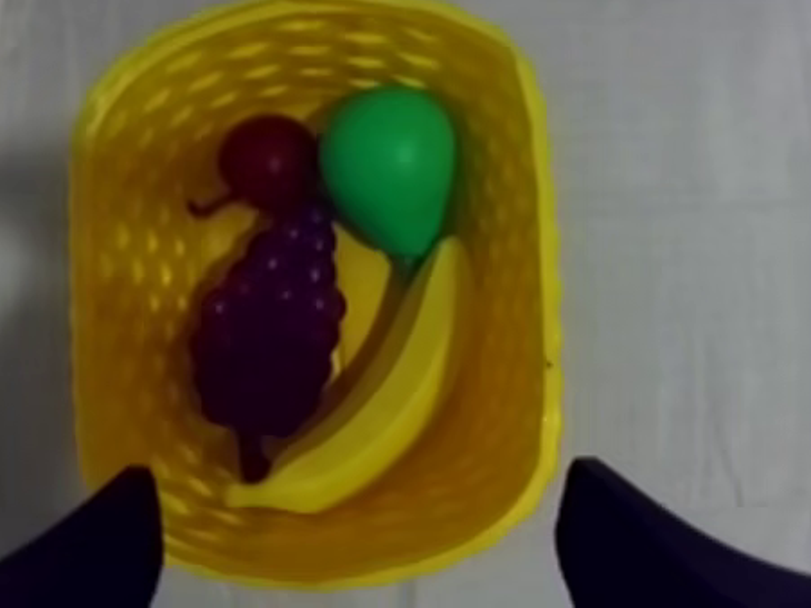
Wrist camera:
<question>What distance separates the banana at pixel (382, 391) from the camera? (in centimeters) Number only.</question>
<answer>31.1</answer>
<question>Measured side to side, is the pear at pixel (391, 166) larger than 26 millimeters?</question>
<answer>Yes</answer>
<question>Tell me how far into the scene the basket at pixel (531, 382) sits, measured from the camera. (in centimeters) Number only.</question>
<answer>25.8</answer>
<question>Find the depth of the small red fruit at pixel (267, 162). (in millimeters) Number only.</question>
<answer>314</answer>
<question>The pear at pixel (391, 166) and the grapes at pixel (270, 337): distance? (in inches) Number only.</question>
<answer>3.7</answer>
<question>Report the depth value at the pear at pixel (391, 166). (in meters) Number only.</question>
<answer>0.297</answer>
